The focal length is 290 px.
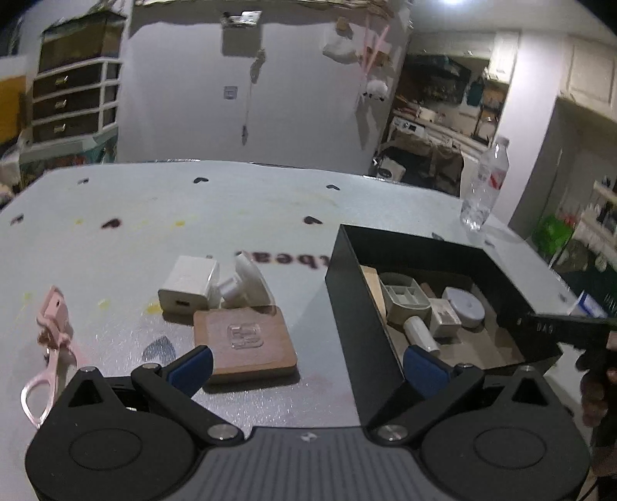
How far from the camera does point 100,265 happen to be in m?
0.26

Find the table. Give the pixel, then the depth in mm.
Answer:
(162,208), 370 mm

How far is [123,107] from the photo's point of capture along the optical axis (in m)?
0.82

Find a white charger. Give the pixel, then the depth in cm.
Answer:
(189, 283), 22.7 cm

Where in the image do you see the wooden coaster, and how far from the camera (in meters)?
(243,339), 0.210 meters

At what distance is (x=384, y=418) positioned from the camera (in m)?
0.17

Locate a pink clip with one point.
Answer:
(50, 343)

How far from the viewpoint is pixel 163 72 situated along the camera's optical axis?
0.78 metres

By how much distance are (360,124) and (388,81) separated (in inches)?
9.48

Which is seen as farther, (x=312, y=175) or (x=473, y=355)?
(x=312, y=175)

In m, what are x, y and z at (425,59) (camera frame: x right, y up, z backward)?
(1.236, 2.327, -2.166)

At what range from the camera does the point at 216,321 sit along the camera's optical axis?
0.22 metres

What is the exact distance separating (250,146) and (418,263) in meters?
0.99

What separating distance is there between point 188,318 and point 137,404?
0.526 ft

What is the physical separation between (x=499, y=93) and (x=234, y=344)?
266.6 cm

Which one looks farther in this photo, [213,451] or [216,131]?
[216,131]

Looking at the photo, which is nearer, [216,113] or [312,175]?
[312,175]

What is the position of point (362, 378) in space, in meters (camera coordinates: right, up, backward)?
(0.039, -0.069, -0.193)

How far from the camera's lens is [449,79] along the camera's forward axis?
2321 mm

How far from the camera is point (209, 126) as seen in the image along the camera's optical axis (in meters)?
0.98

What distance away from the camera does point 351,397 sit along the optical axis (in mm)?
205
